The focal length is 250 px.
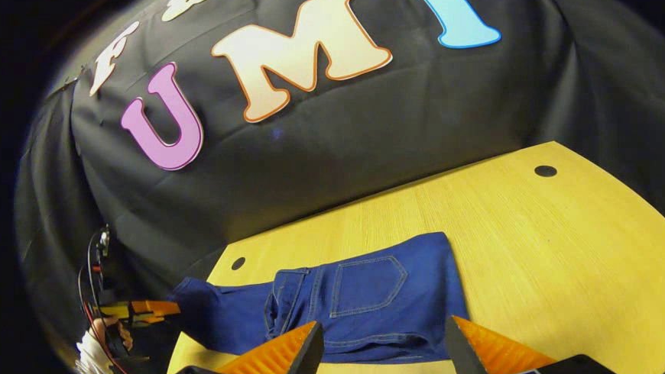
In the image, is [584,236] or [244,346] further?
[244,346]

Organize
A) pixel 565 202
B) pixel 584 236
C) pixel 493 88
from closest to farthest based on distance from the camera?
1. pixel 584 236
2. pixel 565 202
3. pixel 493 88

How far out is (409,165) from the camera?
2.021 feet

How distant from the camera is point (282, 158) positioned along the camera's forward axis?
2.043 feet

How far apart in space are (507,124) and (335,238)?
0.576m

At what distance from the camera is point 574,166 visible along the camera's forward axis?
1.288 feet

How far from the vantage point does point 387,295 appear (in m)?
0.330

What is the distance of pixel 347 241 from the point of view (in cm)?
53.8

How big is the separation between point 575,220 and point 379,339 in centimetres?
42.2

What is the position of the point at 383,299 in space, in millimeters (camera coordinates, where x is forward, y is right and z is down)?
(325, 71, 191)

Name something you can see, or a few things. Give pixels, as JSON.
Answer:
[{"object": "white sleeve", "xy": [94, 368]}]

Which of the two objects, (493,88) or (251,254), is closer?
(493,88)

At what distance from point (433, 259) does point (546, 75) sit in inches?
26.99

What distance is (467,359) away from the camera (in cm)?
7.7

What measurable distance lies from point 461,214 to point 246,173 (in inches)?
21.63

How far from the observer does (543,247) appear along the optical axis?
10.86 inches

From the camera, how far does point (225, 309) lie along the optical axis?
0.476 m

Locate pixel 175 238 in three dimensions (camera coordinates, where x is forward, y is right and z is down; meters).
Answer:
(0.761, -0.600, 0.182)
